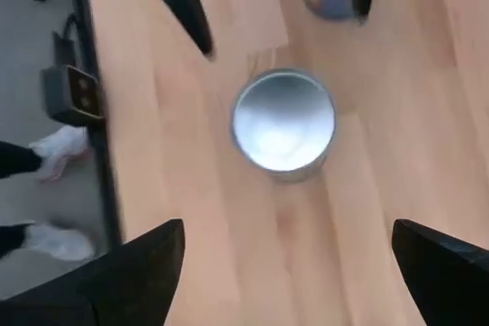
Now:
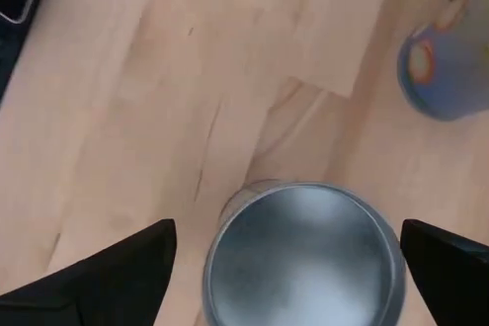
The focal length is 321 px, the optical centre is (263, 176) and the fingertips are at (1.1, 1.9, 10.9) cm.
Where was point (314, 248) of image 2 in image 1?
[287, 101]
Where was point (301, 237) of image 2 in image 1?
[278, 100]
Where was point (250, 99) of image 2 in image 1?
[234, 80]
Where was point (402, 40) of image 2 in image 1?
out of view
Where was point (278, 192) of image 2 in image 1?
[258, 84]
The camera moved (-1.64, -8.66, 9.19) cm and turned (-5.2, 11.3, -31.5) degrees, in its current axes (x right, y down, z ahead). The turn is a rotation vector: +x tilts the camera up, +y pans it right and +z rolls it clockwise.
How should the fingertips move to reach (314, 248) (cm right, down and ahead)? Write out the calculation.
In image 1: (287, 101)
Lens distortion: small
Corrected for the turn = (287, 101) rotated by (5.2, -11.3, 31.5) degrees = (271, 79)
Parallax in y = 79 - 248 = -169 px
Pixels from centre = 79 - 176 = -97 px
Depth = (focal length × move down - pixels from centre × move ahead) / parallax = (321 × (-8.66) - (-97) × 9.19) / (-169) = (-2779.86 - (-891.43)) / (-169) = -1888.43 / (-169) = 11.2 cm
Right of the camera = (x - centre x) × depth / focal length = (314 - 263) × 11.2 / 321 = 1.8 cm
Down from the camera = (y - centre y) × depth / focal length = (248 - 176) × 11.2 / 321 = 2.5 cm
Offset = (right, down, depth) - fingertips = (1.8, 2.5, 11.2) - (1.1, 1.9, 10.9) = (0.7, 0.6, 0.3) cm
Would closing now pinch that exact spot? yes
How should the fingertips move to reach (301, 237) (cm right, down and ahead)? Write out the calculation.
In image 1: (278, 100)
Lens distortion: small
Corrected for the turn = (278, 100) rotated by (5.2, -11.3, 31.5) degrees = (264, 73)
Parallax in y = 73 - 237 = -164 px
Pixels from centre = 73 - 176 = -103 px
Depth = (focal length × move down - pixels from centre × move ahead) / parallax = (321 × (-8.66) - (-103) × 9.19) / (-164) = (-2779.86 - (-946.57)) / (-164) = -1833.29 / (-164) = 11.2 cm
Right of the camera = (x - centre x) × depth / focal length = (301 - 263) × 11.2 / 321 = 1.3 cm
Down from the camera = (y - centre y) × depth / focal length = (237 - 176) × 11.2 / 321 = 2.1 cm
Offset = (right, down, depth) - fingertips = (1.3, 2.1, 11.2) - (1.1, 1.9, 10.9) = (0.2, 0.2, 0.3) cm
Would closing now pinch that exact spot? yes
